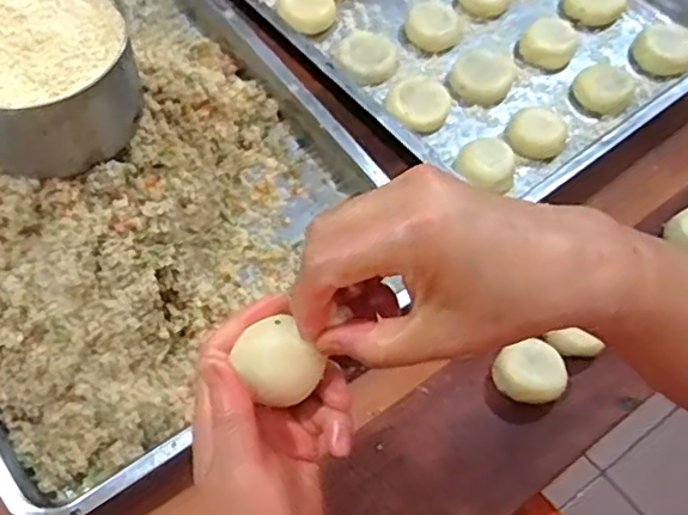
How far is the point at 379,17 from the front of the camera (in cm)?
77.9

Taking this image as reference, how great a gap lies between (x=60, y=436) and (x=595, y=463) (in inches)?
38.96

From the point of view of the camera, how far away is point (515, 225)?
287 millimetres

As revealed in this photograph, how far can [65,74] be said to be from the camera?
1.607 feet

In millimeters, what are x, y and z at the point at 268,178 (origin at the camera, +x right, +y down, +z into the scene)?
(-73, -71, 643)

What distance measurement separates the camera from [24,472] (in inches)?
18.04

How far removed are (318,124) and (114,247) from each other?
227 millimetres

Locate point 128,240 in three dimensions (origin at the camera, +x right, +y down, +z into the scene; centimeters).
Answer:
(-16.8, -1.2, 51.4)

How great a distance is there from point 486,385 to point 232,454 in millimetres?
324

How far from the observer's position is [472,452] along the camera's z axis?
1.780 ft

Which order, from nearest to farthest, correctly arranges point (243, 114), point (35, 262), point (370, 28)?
point (35, 262), point (243, 114), point (370, 28)

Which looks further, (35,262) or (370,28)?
(370,28)

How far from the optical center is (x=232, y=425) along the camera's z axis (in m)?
0.293

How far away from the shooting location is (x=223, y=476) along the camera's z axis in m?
0.287

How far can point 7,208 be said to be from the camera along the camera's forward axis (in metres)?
0.496

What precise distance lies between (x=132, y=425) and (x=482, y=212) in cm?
31.6

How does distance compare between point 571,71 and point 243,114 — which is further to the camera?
point 571,71

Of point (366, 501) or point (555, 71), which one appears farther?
point (555, 71)

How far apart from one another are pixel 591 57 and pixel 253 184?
0.399 meters

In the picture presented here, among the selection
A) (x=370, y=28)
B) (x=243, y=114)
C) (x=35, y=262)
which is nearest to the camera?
(x=35, y=262)

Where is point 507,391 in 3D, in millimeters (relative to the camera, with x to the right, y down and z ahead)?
(130, 111, 561)

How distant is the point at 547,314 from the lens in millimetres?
289

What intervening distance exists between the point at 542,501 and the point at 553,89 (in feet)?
1.367
